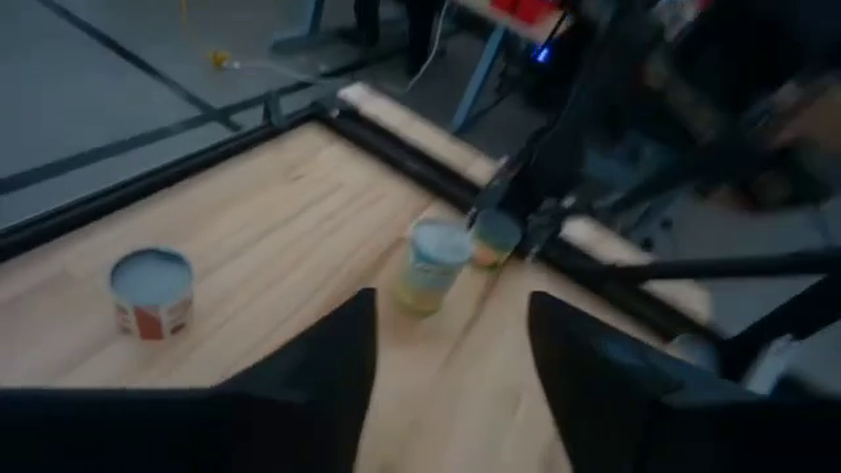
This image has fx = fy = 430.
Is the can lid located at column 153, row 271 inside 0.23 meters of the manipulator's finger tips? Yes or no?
no
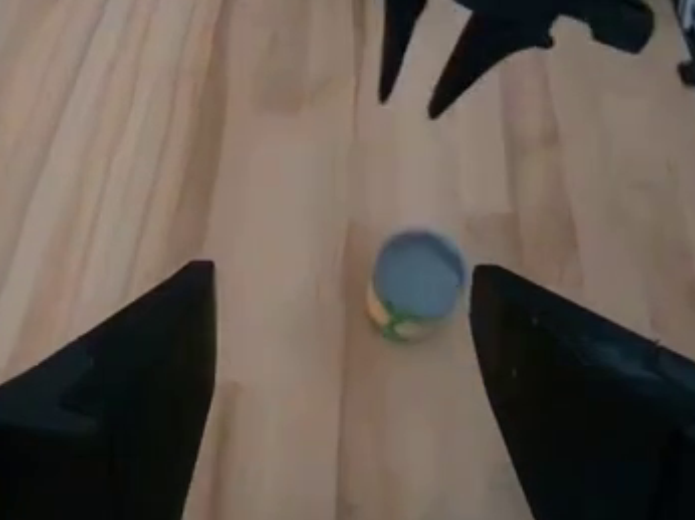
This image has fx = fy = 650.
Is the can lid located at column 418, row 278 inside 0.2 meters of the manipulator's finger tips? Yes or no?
no
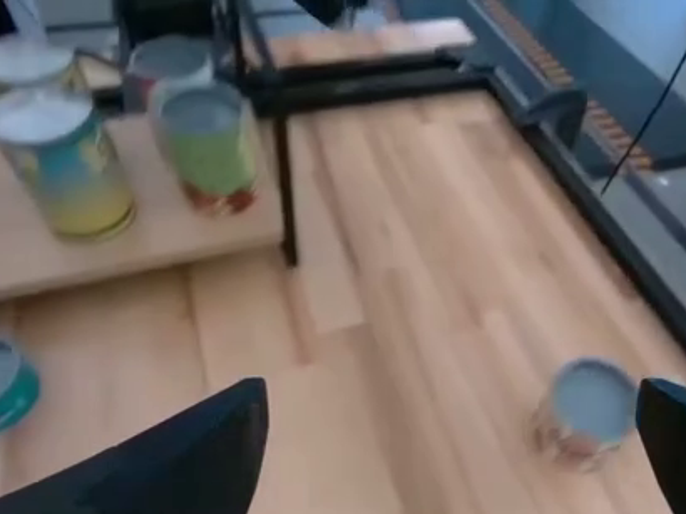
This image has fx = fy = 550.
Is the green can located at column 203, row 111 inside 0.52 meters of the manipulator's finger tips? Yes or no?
yes
